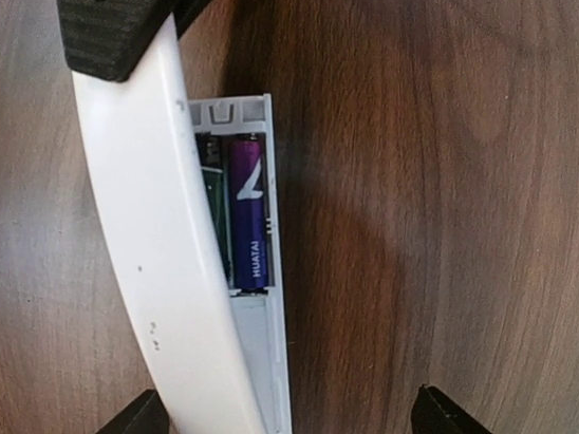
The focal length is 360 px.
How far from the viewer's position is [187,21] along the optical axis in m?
0.064

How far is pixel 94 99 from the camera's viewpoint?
65 millimetres

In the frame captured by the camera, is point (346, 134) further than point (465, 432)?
Yes

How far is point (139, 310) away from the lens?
7.4cm

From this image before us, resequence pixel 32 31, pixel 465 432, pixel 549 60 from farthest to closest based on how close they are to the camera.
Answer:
1. pixel 549 60
2. pixel 32 31
3. pixel 465 432

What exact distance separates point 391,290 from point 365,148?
0.054 metres

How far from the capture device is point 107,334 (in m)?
0.119

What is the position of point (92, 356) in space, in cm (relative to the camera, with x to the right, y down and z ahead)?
(-7.7, 5.5, 11.9)

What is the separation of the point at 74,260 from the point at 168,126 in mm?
87

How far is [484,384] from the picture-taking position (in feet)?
0.448

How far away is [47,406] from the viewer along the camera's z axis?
0.117 m

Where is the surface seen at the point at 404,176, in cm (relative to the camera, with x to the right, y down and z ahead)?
(4.3, -1.5, 12.9)

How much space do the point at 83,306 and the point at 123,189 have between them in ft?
0.253

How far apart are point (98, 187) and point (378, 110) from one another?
9.9 cm

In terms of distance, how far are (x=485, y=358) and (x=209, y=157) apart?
14.1cm

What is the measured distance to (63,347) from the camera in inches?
4.62

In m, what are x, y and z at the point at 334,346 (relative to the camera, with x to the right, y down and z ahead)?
(0.017, 0.049, 0.128)

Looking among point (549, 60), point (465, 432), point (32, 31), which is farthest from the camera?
point (549, 60)

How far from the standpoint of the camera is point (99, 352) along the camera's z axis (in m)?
0.119

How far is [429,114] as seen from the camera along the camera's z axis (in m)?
0.129

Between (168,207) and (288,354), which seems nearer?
(168,207)

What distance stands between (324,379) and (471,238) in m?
0.081

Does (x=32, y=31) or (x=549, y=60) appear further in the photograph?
(x=549, y=60)
